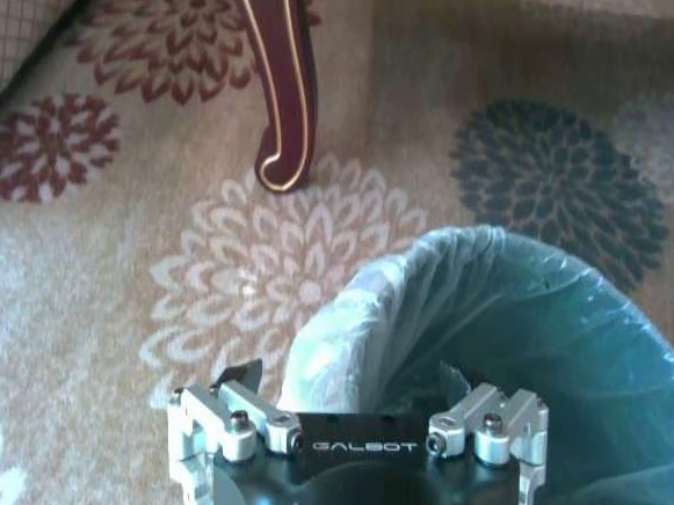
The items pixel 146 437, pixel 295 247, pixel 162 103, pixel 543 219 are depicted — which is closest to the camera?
pixel 146 437

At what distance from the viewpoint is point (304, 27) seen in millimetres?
484

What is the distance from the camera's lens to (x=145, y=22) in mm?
848

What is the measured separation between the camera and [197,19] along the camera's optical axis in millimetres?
863

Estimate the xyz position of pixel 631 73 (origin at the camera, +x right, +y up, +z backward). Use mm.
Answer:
(664, 303, -844)

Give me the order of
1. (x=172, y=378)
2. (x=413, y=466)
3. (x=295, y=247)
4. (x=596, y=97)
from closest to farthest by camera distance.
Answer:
1. (x=413, y=466)
2. (x=172, y=378)
3. (x=295, y=247)
4. (x=596, y=97)

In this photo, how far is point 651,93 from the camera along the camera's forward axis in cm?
81.7

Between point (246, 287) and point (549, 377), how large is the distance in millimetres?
402

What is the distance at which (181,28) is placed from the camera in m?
0.846

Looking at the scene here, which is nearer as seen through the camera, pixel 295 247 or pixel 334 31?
pixel 295 247

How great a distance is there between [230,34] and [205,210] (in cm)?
39.3

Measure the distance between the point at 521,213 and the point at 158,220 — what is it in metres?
0.608

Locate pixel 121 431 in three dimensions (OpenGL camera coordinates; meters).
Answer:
(-0.259, -0.161, -0.448)

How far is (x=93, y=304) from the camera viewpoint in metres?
0.523

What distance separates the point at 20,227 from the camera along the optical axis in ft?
1.878

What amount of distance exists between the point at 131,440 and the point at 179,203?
0.290 meters

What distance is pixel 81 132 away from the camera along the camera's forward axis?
26.74 inches

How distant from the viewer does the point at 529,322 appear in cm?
28.0

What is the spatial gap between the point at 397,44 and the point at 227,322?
614 mm

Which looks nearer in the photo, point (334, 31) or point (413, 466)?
point (413, 466)

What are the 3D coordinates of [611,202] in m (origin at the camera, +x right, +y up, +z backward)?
(0.493, 0.068, -0.674)

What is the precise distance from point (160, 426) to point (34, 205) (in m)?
0.376
